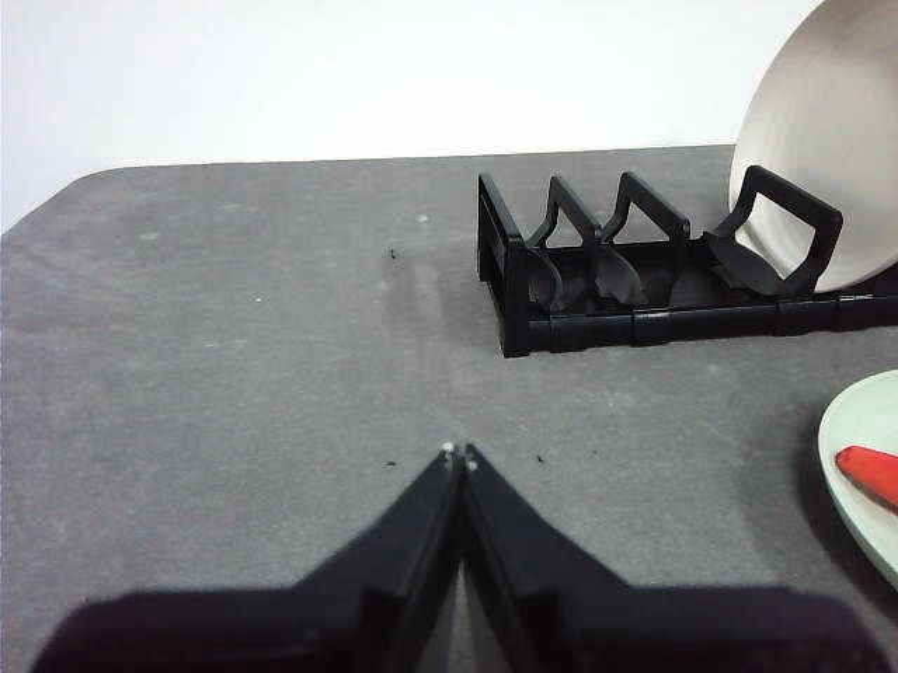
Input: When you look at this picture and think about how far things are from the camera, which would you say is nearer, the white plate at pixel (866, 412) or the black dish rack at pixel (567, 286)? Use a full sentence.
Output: Weighing the white plate at pixel (866, 412) against the black dish rack at pixel (567, 286) for camera distance, the nearer is the white plate.
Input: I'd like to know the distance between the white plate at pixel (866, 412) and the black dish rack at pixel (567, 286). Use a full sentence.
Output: The 3D distance between the white plate at pixel (866, 412) and the black dish rack at pixel (567, 286) comes to 18.6 centimeters.
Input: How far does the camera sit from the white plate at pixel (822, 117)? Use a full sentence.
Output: The depth of the white plate at pixel (822, 117) is 44.7 centimeters.
